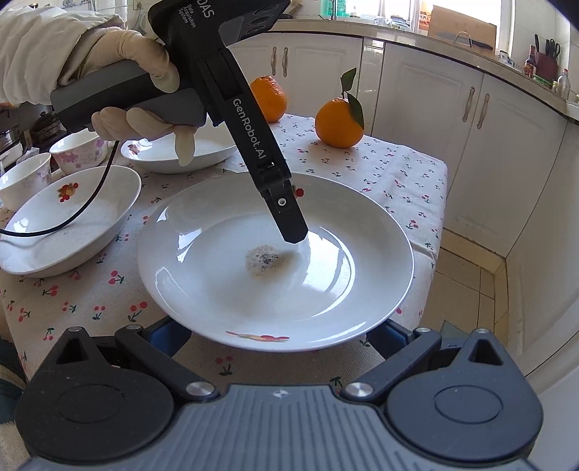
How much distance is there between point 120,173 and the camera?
0.260 meters

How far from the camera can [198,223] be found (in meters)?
0.183

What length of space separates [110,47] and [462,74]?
40.18 inches

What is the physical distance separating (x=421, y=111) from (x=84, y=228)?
1.056 m

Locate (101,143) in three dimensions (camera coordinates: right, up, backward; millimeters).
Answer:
(-272, 160, -323)

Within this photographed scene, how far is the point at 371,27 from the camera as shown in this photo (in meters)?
0.677

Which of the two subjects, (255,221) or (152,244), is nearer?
(152,244)

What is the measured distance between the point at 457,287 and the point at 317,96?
38.51 inches

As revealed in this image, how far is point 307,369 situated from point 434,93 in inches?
40.17

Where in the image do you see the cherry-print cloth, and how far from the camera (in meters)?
(380, 170), 0.355 meters

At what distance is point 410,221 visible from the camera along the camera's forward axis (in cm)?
26.5

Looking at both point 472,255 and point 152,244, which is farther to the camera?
point 472,255

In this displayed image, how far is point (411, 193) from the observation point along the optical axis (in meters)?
0.316

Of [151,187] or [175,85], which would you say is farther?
[151,187]

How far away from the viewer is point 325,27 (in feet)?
2.508

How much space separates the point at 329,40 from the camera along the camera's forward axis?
824 millimetres

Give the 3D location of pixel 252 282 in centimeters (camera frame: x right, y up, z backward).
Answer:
(-1.6, -1.9, -15.6)

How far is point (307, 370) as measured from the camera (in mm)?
145
